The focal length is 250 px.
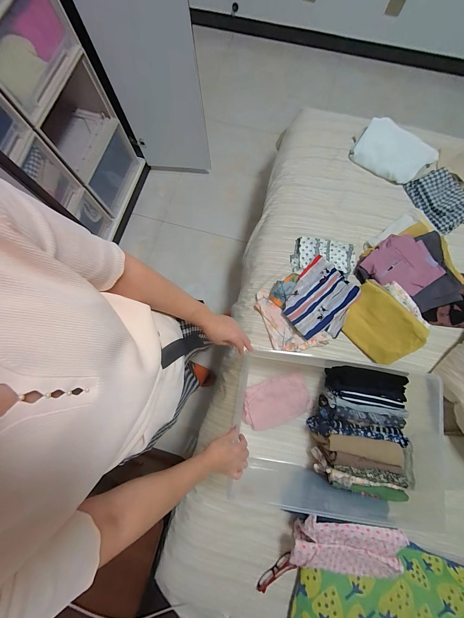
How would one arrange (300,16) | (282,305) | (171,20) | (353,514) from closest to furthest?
(353,514) < (282,305) < (171,20) < (300,16)

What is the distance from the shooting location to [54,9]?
0.956 m

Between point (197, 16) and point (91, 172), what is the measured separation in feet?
4.480

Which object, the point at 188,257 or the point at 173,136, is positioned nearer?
the point at 188,257

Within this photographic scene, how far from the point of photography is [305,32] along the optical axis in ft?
4.737

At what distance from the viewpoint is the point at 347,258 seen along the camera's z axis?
0.910m

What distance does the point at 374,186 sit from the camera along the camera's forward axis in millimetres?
955

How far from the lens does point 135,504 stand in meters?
0.382

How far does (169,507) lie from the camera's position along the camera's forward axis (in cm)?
43.1

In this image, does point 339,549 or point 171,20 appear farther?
point 171,20

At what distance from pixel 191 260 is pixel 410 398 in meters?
1.211

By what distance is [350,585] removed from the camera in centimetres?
65.5

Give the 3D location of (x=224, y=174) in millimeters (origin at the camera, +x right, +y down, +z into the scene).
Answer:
(-43, -813, 1509)

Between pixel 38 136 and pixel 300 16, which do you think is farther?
pixel 300 16

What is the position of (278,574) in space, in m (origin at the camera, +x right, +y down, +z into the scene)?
(0.137, 0.770, 0.722)

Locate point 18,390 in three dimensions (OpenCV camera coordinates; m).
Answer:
(-0.169, 0.064, 0.198)

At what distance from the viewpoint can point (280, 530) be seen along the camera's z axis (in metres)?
0.758

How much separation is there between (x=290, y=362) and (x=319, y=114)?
1024mm

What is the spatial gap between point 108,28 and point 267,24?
880 mm

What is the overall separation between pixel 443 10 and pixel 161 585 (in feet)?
8.842

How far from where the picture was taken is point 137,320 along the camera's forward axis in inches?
14.67

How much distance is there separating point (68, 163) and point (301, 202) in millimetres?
996

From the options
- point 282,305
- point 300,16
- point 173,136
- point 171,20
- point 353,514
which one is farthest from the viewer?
point 173,136
